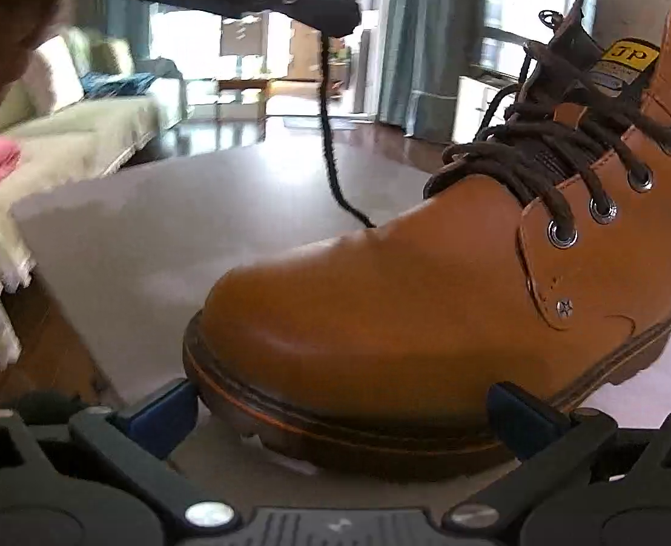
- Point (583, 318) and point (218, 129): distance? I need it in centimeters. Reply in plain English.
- My estimate is 343.4 centimeters.
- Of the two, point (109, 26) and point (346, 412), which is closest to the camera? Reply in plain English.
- That's point (346, 412).
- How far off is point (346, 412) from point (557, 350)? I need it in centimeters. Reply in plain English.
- 8.0 centimeters
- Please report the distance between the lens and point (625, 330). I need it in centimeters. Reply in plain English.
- Around 16.0 centimeters.
